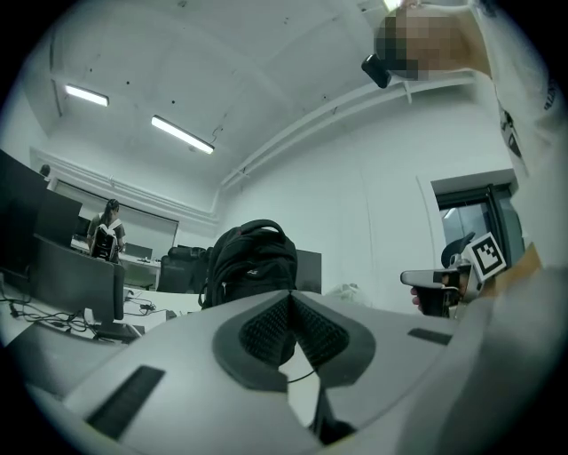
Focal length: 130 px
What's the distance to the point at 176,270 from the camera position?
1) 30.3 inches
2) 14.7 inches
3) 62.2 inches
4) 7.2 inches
3
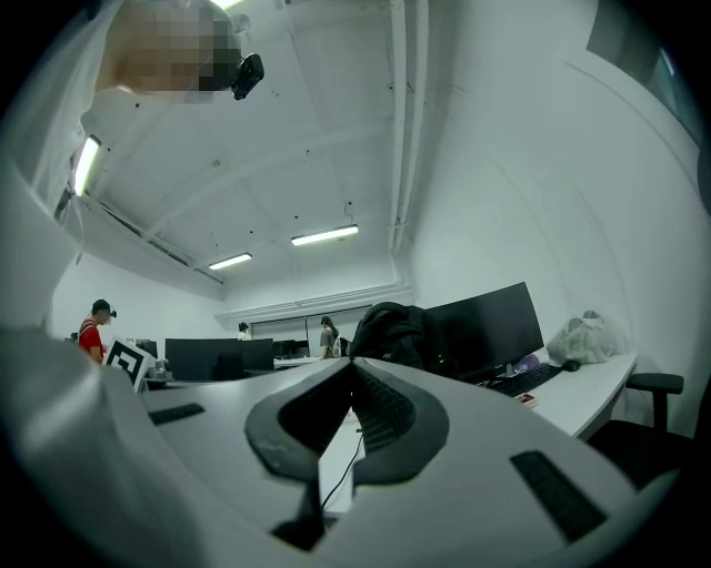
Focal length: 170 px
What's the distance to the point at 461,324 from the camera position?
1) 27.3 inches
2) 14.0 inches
1
